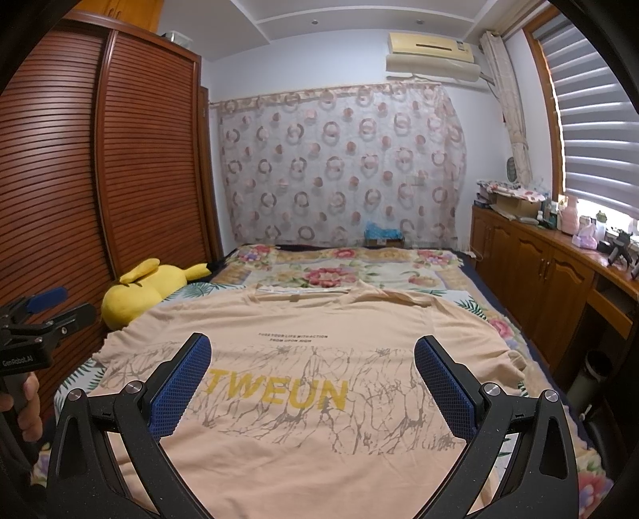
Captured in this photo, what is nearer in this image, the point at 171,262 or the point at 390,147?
the point at 171,262

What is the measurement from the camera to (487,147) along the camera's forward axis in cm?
165.1

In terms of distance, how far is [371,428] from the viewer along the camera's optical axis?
20.3cm

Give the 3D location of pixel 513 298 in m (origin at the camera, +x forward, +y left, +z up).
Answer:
(1.234, -1.343, -0.227)

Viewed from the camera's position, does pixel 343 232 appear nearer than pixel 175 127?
No

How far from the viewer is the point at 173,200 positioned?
110.2cm

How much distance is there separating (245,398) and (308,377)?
0.268ft

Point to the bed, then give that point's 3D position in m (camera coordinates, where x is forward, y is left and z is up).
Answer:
(403,266), at (1.289, -0.497, -0.006)

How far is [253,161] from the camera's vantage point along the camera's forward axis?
6.966 feet

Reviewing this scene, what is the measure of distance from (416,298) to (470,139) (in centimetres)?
212.4

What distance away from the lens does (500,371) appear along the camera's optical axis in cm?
21.1

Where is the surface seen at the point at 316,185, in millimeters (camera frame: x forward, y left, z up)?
(2114, -25, 706)

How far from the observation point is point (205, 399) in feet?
0.809

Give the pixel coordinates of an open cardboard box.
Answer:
[383,240]

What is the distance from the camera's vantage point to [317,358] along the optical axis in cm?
31.5

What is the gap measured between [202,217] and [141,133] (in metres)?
0.656

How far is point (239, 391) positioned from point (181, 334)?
0.588 ft

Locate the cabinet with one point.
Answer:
(531, 260)

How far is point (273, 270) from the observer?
1.371 m

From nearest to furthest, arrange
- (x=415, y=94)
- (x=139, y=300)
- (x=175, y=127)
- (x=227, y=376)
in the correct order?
(x=227, y=376), (x=139, y=300), (x=175, y=127), (x=415, y=94)
